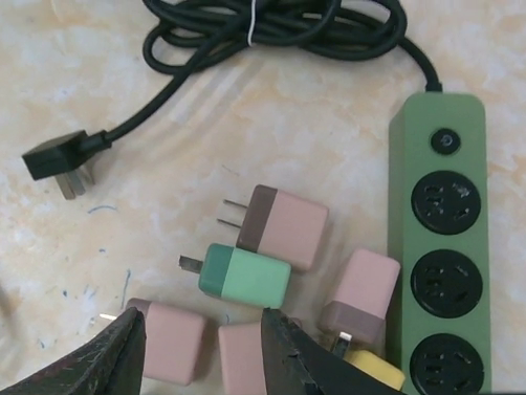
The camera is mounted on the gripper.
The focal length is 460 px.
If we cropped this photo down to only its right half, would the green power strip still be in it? yes
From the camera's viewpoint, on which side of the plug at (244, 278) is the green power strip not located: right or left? left
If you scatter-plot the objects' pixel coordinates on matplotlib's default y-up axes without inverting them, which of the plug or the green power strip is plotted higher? the plug
